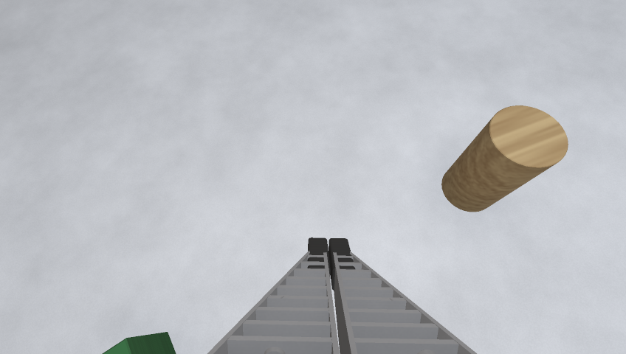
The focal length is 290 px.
[INFO] camera depth of the cylinder at pixel (504,157): 14.1 cm
[INFO] measured distance the cylinder at pixel (504,157) to point (473,231): 7.3 cm
[INFO] camera depth of point (330,132): 23.5 cm
[INFO] point (297,85) or point (564,329) farther away: point (297,85)
[INFO] est. distance point (564,329) to point (330,132): 19.4 cm
[INFO] closer to camera (point (310,161) vs point (190,326)): point (190,326)
[INFO] estimated 3D distance, point (310,161) to point (424,217): 9.3 cm
[INFO] estimated depth of point (424,217): 20.1 cm
